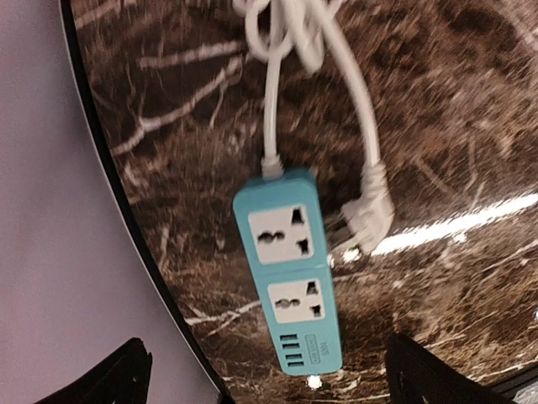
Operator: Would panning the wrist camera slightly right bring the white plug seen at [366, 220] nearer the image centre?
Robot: Yes.
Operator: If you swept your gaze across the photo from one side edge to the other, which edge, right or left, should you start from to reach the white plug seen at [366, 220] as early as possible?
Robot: Right.
